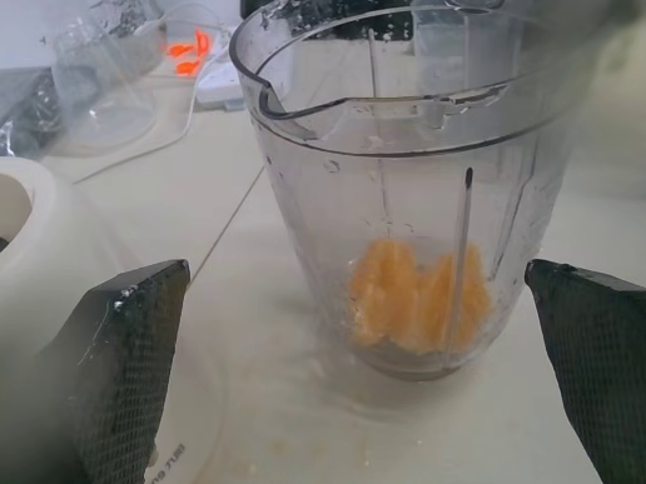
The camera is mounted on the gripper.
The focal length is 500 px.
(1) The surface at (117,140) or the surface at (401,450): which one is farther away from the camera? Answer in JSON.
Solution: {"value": "surface at (117,140)"}
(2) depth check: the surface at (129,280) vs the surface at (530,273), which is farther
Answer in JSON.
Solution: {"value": "surface at (530,273)"}
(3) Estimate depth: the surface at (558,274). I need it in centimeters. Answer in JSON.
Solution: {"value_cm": 9.0}
